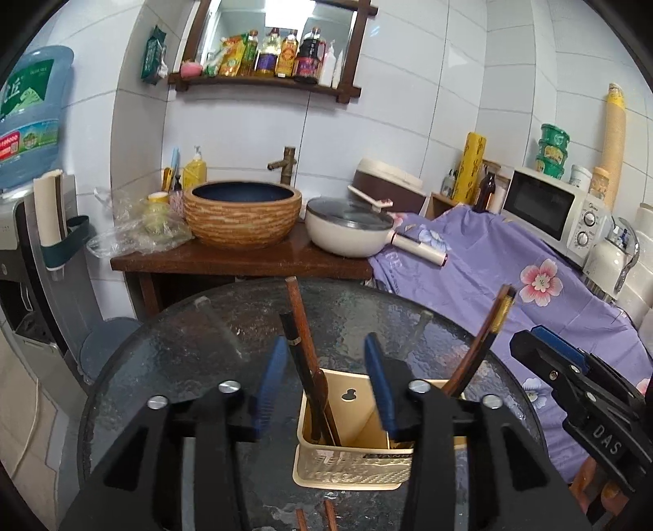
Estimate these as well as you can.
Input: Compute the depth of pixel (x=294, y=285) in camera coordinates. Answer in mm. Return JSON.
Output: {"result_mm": 168}
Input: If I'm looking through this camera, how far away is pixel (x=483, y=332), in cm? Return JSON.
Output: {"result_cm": 18.9}
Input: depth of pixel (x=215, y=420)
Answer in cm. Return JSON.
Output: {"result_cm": 6.1}
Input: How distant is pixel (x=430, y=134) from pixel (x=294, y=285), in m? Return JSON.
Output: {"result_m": 1.209}
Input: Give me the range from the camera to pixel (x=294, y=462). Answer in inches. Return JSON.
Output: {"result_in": 9.4}
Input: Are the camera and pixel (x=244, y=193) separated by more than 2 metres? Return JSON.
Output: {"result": false}
